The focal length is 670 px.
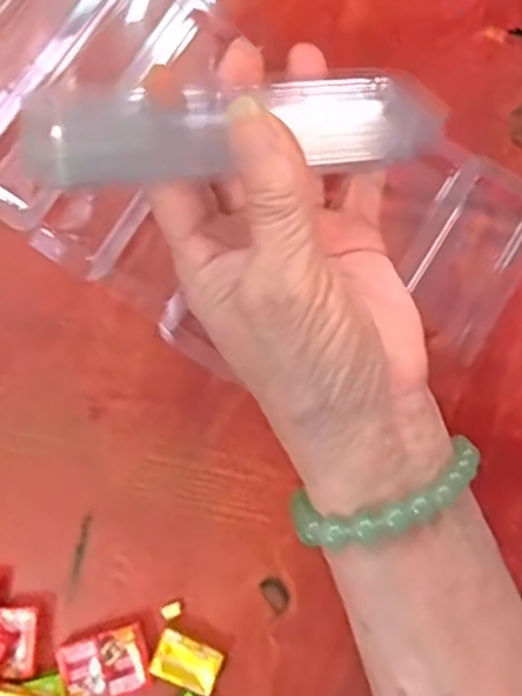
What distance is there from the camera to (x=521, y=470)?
0.290 metres

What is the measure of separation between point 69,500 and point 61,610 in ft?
0.139

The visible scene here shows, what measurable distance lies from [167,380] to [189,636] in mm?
101

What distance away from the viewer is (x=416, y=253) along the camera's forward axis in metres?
0.296

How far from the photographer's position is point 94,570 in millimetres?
301

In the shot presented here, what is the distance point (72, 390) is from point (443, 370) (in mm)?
161

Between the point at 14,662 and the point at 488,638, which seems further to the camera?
the point at 14,662

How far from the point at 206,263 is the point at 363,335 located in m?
0.059

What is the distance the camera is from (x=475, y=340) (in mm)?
291

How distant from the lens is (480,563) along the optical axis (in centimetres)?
23.6

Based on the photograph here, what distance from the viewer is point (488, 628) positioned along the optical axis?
0.762 feet

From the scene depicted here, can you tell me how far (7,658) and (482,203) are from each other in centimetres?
26.9

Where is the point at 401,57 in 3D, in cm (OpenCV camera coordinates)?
(6.7, -13.8, 29.6)

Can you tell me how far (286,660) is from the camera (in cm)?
29.5

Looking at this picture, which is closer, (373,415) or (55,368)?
(373,415)

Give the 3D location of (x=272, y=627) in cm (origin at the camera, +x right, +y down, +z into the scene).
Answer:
(0.6, 11.0, 29.6)

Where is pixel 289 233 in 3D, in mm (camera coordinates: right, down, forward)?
(9, -35, 197)

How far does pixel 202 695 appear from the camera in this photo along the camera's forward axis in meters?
0.290

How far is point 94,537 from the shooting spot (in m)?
0.301

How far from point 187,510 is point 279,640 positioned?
6.3cm
